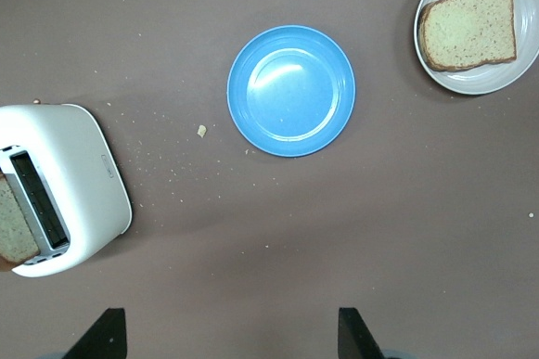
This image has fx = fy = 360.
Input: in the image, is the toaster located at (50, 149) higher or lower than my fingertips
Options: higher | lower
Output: higher
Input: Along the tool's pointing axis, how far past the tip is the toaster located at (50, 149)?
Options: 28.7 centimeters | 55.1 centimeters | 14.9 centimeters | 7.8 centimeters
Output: 28.7 centimeters
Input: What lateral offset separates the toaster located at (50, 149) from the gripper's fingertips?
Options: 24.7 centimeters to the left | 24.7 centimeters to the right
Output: 24.7 centimeters to the left
